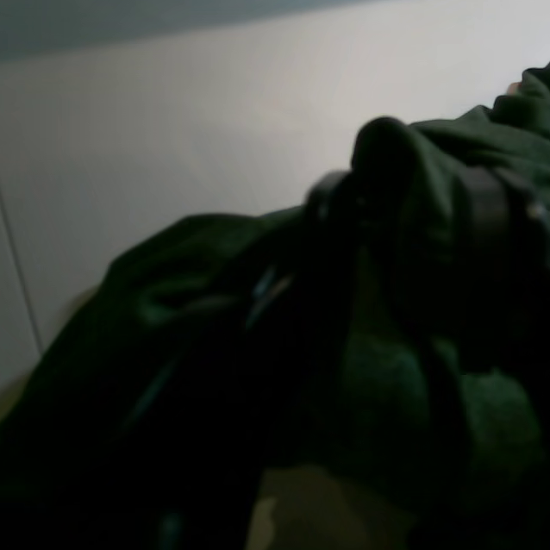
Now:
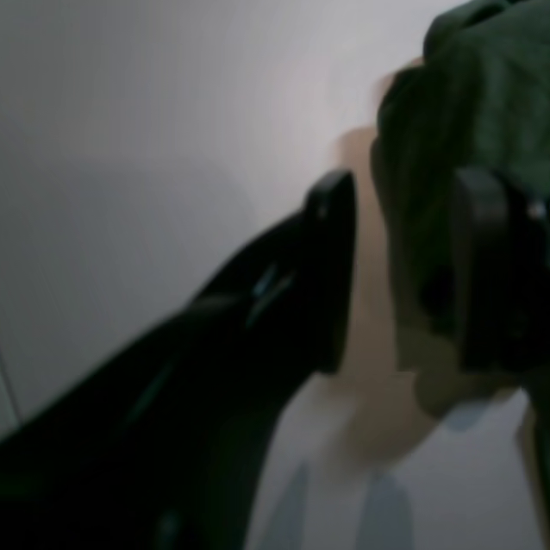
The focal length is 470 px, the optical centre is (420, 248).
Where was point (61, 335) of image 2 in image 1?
hidden
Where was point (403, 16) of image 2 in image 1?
[431, 97]
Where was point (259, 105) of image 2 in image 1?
[297, 186]
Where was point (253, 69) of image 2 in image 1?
[293, 150]
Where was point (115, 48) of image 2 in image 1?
[170, 131]
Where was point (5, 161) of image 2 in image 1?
[70, 241]
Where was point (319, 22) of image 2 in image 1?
[354, 104]
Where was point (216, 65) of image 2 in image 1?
[260, 147]
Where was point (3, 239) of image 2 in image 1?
[66, 316]
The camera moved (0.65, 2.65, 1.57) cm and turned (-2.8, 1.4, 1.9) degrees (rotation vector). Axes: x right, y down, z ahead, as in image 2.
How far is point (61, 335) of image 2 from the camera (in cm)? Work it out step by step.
In image 1: hidden, so can't triangulate
Depth by eye ≈ 16.1 cm
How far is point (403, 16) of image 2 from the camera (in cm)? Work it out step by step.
In image 1: (431, 97)
Lens distortion: small
Without the rotation = (431, 97) rotated by (2.8, -1.4, -1.9) degrees = (414, 71)
Shift in y = 71 - 16 = 55 px
Pixels from centre = 71 - 248 = -177 px
Depth = (focal length · move down - pixels from centre · move ahead) / shift = (470 · 2.65 - (-177) · 1.57) / 55 = (1245.5 - (-277.89)) / 55 = 1523.39 / 55 = 27.7 cm
